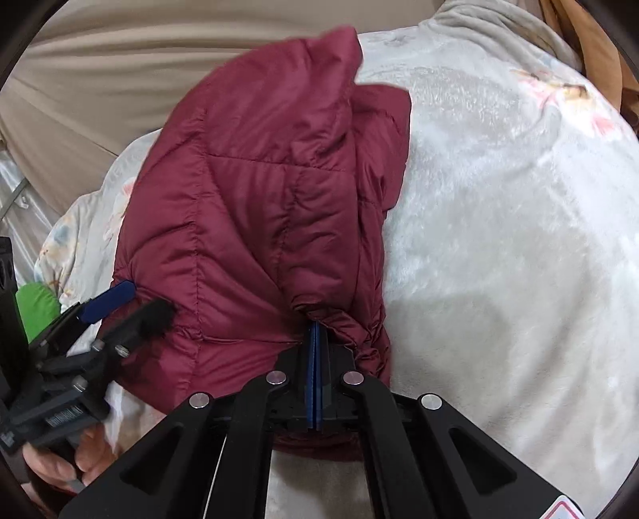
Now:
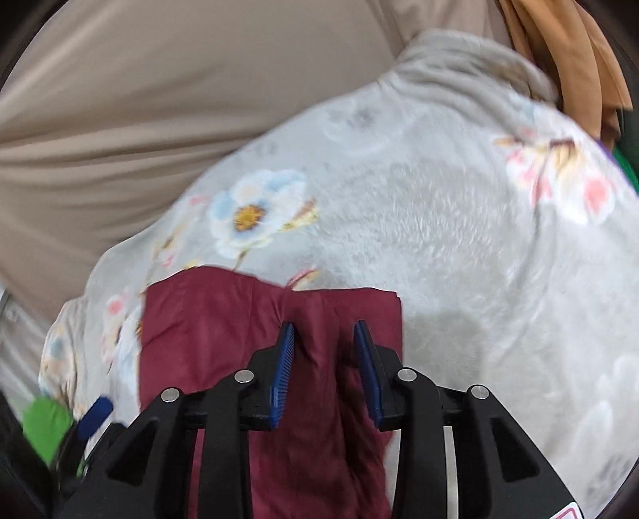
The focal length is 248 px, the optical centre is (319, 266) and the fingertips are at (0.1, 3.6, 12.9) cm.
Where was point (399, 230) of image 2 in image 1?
[415, 98]
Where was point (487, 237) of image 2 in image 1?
[495, 111]
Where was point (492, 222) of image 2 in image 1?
[500, 105]
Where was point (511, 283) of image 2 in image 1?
[515, 137]
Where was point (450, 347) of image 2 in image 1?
[456, 160]
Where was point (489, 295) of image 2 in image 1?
[495, 138]
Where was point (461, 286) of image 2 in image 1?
[468, 129]
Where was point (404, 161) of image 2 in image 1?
[428, 66]
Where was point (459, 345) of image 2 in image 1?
[465, 161]
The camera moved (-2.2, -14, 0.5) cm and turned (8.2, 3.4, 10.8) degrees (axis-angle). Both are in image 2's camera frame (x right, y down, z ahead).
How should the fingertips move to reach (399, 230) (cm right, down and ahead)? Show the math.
In image 1: (415, 98)
Lens distortion: too large to triangulate
Depth ≈ 24.9 cm
Right of the camera ≈ 8.4 cm
Down from the camera ≈ -3.8 cm
From the fingertips = (right, down, depth) - fingertips = (8.4, -3.8, 24.9) - (0.1, 3.6, 12.9) = (8.3, -7.4, 12.0) cm
Between the fingers? no
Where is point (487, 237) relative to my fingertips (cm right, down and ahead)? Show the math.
In image 1: (495, 111)
Lens distortion: too large to triangulate
Depth ≈ 20.0 cm
Right of the camera ≈ 16.5 cm
Down from the camera ≈ -2.8 cm
From the fingertips = (right, down, depth) - fingertips = (16.5, -2.8, 20.0) - (0.1, 3.6, 12.9) = (16.4, -6.4, 7.1) cm
Between the fingers? no
